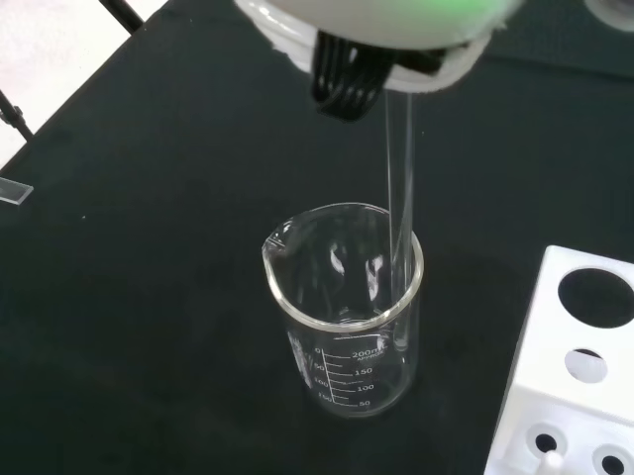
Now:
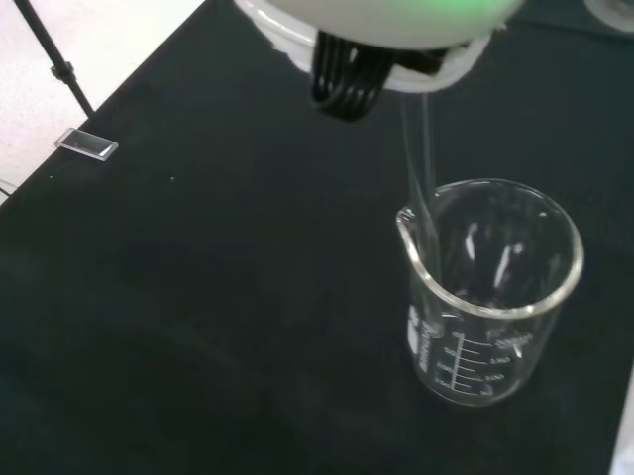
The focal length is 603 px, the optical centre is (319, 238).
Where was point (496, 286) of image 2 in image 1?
[372, 298]
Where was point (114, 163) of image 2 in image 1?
[28, 207]
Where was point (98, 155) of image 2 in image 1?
[13, 200]
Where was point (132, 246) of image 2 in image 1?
[41, 287]
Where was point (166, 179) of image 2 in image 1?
[78, 219]
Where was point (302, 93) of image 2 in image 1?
[212, 128]
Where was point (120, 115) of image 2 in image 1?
[36, 159]
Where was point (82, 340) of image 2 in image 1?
out of view
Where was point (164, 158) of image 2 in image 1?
[77, 199]
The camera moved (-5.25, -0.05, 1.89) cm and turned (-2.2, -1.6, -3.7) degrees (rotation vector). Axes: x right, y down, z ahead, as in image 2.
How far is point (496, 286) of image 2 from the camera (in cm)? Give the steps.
In image 1: (372, 298)
Lens distortion: small
Corrected for the turn = (372, 298) rotated by (2.2, 1.6, 3.7) degrees = (386, 279)
Shift in x = 386 - 496 = -110 px
Pixels from centre = 386 - 319 = 67 px
Depth = (focal length * move right - pixels from centre * move ahead) / shift = (603 * (-5.25) - 67 * 1.89) / (-110) = (-3165.75 - 126.63) / (-110) = -3292.38 / (-110) = 29.9 cm
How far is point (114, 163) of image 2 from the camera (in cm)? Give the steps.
In image 1: (28, 207)
Lens distortion: small
Corrected for the turn = (28, 207) rotated by (2.2, 1.6, 3.7) degrees = (51, 166)
Shift in x = 51 - 114 = -63 px
Pixels from centre = 51 - 319 = -268 px
Depth = (focal length * move right - pixels from centre * move ahead) / shift = (603 * (-5.25) - (-268) * 1.89) / (-63) = (-3165.75 - (-506.52)) / (-63) = -2659.23 / (-63) = 42.2 cm
